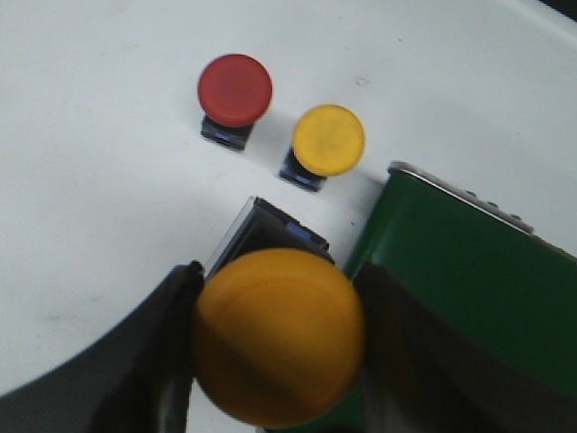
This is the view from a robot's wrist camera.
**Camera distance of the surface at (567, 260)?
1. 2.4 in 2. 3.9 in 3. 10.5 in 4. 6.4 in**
3.

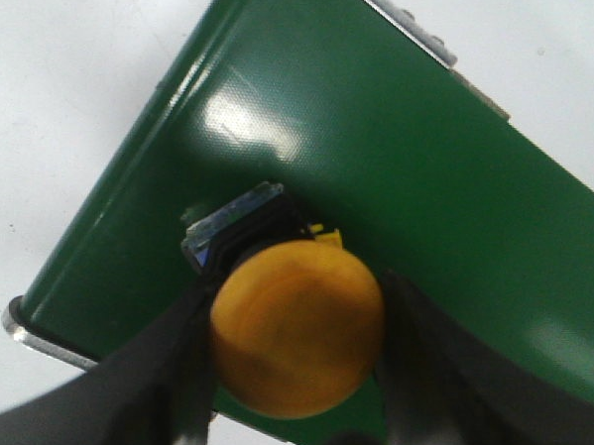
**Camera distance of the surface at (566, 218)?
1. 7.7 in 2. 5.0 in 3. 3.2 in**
1.

